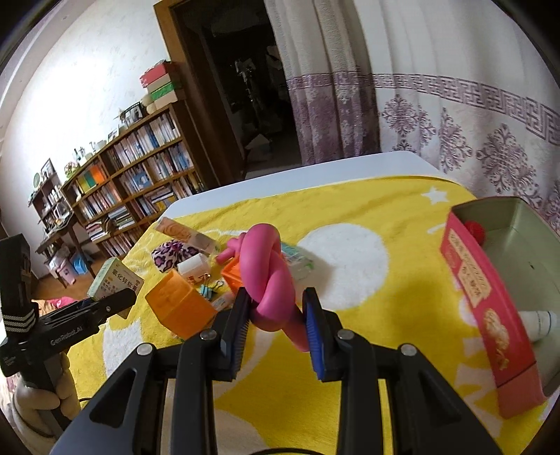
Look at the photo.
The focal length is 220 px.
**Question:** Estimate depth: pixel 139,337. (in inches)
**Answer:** It's roughly 9.4 in from the lens.

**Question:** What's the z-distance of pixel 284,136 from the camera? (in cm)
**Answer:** 346.0 cm from the camera.

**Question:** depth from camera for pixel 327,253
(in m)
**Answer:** I'd say 0.278 m.

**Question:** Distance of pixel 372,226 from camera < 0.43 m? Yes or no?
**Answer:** yes

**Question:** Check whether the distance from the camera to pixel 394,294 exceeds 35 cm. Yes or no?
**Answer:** no

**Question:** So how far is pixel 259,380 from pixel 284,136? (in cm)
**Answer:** Approximately 381.9 cm.

